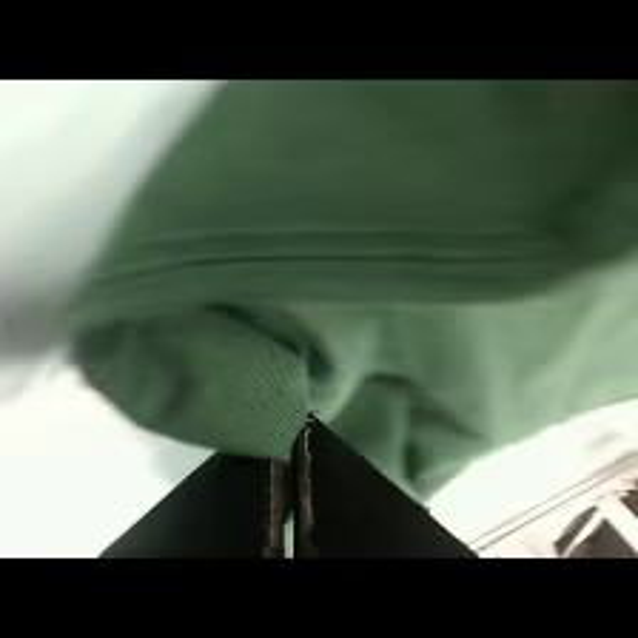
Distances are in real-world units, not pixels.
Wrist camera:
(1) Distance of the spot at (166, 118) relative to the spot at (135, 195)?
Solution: Close to 0.7 inches.
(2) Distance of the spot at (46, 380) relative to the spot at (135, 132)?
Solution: Close to 2.4 inches.
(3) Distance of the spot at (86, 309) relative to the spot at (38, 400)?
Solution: Close to 1.1 inches.
